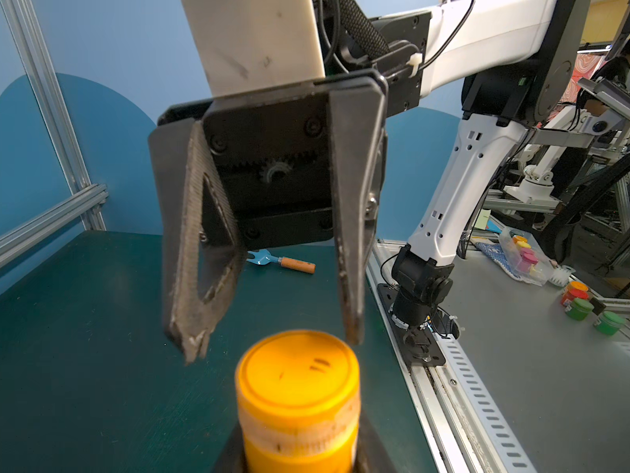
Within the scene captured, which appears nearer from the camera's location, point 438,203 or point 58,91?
point 438,203

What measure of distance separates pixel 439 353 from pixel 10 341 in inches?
26.85

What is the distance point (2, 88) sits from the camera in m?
0.449

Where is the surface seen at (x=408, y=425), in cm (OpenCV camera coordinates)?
(12.8, 24.3, 35.5)

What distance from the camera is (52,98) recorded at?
52.6cm

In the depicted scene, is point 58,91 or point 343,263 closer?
point 343,263

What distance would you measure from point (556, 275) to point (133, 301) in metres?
0.978

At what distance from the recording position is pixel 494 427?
37.1 cm

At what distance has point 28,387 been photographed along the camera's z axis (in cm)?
31.1

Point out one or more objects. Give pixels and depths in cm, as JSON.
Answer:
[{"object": "lid", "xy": [295, 369], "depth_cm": 6.4}, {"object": "orange jar", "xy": [297, 401], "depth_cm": 5.6}]

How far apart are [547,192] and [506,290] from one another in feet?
2.274

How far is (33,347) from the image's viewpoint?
1.178ft

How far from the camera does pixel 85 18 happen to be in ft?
1.657

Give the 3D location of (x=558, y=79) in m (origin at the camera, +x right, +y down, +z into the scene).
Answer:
(0.272, -0.164, 0.330)

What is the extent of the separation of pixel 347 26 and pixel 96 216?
2.428 ft

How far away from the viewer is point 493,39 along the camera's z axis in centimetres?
26.6

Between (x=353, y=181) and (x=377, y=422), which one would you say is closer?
(x=353, y=181)

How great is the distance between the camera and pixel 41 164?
1.689 ft
